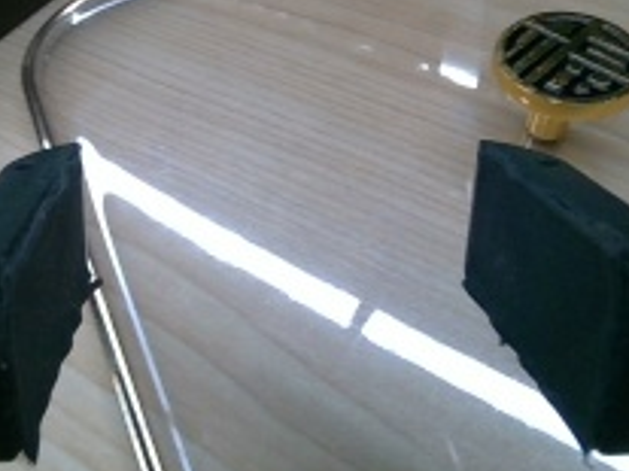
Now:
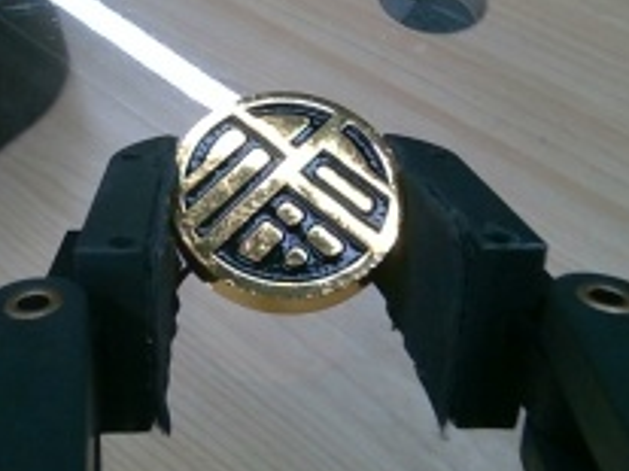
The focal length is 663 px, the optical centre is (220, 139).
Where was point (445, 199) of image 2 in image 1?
on the gripper
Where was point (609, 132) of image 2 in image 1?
out of view
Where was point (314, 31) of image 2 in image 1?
out of view
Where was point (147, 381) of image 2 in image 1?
on the gripper
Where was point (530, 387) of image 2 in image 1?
on the gripper
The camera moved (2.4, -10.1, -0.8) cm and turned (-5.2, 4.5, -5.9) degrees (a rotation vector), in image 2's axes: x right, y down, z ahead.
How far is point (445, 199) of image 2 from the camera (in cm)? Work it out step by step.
Match in image 1: it moves with the camera, so can't triangulate
Depth by eye ≈ 7.8 cm
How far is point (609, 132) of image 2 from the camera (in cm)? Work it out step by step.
Match in image 1: out of view, so can't triangulate
Depth by eye ≈ 25.9 cm
